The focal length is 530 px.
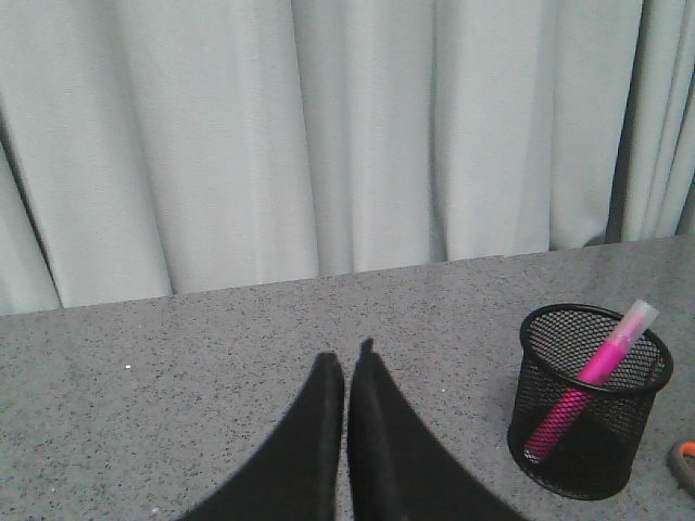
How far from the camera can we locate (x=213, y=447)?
390mm

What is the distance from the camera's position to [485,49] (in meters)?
0.517

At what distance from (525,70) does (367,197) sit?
197 millimetres

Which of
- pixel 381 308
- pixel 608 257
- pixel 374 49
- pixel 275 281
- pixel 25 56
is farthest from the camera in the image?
pixel 608 257

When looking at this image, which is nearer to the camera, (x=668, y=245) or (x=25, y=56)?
(x=25, y=56)

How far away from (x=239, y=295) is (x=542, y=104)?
14.61 inches

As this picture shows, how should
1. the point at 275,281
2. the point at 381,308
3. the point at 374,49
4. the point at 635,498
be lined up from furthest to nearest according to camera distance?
1. the point at 275,281
2. the point at 381,308
3. the point at 374,49
4. the point at 635,498

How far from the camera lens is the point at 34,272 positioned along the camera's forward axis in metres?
0.523

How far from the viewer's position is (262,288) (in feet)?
1.895

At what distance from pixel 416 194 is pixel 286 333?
0.690ft

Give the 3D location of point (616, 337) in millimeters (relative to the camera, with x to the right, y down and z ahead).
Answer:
(170, 62, 343)

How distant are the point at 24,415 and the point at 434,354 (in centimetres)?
33.6

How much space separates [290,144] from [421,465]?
462 millimetres

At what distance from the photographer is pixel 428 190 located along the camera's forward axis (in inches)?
23.57

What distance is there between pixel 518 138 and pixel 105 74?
399 millimetres

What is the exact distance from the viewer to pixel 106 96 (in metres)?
0.467

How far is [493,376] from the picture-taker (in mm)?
456

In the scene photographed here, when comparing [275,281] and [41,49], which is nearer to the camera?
[41,49]

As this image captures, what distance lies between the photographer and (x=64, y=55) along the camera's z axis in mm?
440

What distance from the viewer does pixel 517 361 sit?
472 millimetres

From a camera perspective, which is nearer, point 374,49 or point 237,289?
point 374,49

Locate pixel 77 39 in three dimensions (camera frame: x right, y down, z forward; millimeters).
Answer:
(-220, -162, 439)

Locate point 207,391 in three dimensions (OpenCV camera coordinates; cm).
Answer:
(-11.5, 12.5, 44.0)
